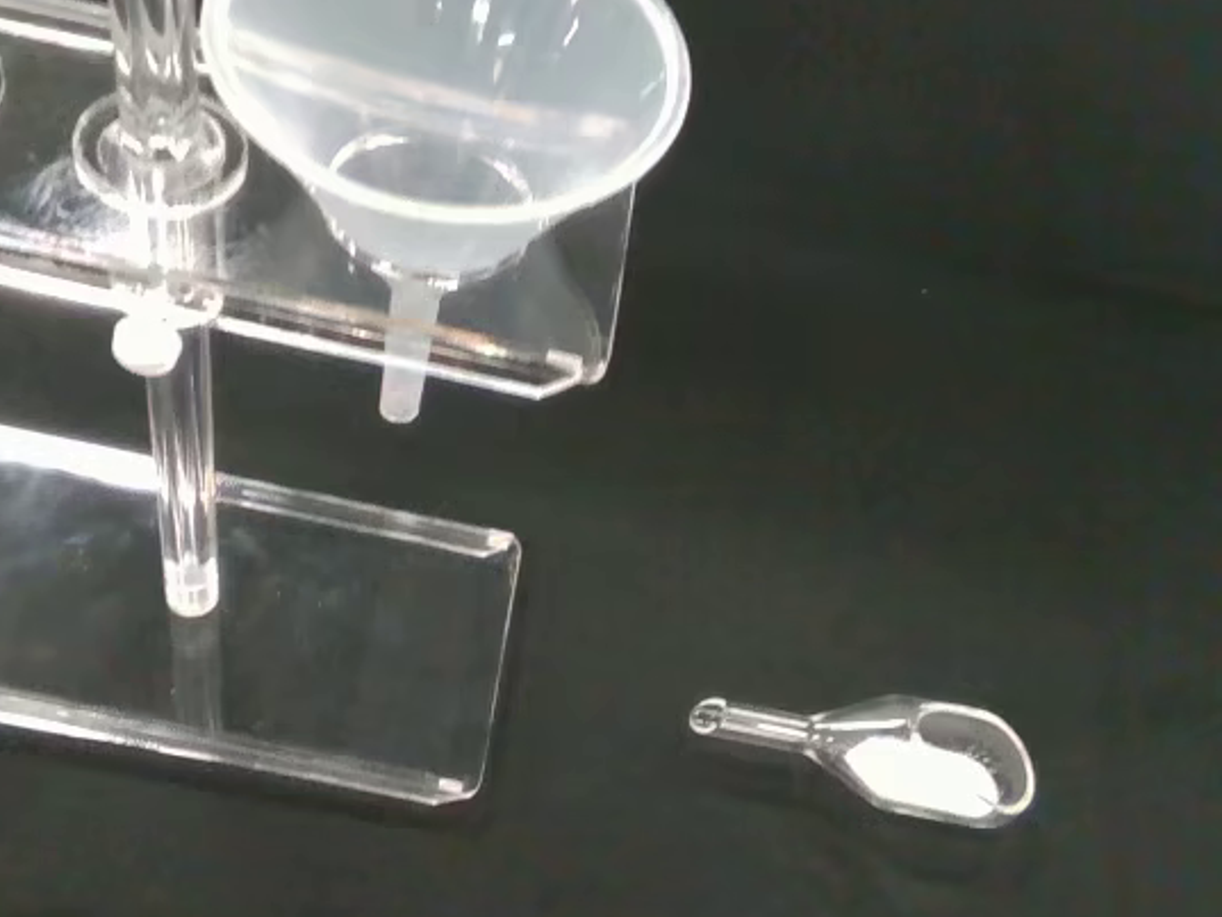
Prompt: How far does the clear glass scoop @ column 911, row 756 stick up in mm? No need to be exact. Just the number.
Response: 23

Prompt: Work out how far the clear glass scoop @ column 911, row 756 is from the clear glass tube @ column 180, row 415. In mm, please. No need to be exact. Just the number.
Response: 247

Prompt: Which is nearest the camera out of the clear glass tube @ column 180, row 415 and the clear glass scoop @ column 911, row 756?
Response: clear glass tube

